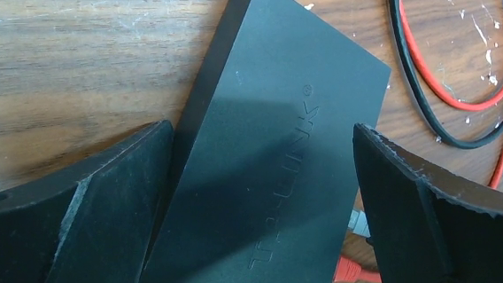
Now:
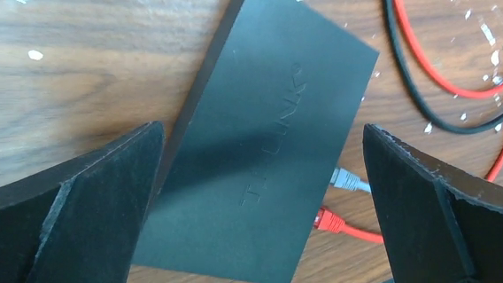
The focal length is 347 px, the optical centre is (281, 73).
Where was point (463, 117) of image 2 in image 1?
[467, 121]
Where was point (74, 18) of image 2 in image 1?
[39, 54]
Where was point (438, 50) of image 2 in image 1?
[441, 54]
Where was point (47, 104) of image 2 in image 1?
[7, 174]
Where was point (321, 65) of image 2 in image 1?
[343, 84]
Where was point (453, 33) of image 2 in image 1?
[452, 35]
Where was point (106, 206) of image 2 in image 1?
on the gripper
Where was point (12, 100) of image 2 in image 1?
out of view
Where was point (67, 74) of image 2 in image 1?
[34, 129]
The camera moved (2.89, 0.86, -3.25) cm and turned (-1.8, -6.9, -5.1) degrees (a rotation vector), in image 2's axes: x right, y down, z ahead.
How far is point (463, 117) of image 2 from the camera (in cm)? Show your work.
In image 1: (467, 121)
Lens distortion: small
With the camera's turn undone = (467, 121) rotated by (1.8, 6.9, 5.1) degrees = (519, 133)
Shift in x = 519 − 463 = 56 px
Pixels from centre = 519 − 281 = 238 px
Depth = (focal length × move right − pixels from centre × move ahead) ÷ shift = (347 × 2.89 − 238 × (-3.25)) ÷ 56 = (1002.83 − (-773.5)) ÷ 56 = 1776.33 ÷ 56 = 31.7 cm
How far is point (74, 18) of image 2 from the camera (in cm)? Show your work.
In image 1: (39, 54)
Lens distortion: small
With the camera's turn undone = (39, 54) rotated by (1.8, 6.9, 5.1) degrees = (99, 27)
Shift in x = 99 − 74 = 25 px
Pixels from centre = 99 − 281 = -182 px
Depth = (focal length × move right − pixels from centre × move ahead) ÷ shift = (347 × 2.89 − (-182) × (-3.25)) ÷ 25 = (1002.83 − 591.5) ÷ 25 = 411.33 ÷ 25 = 16.5 cm
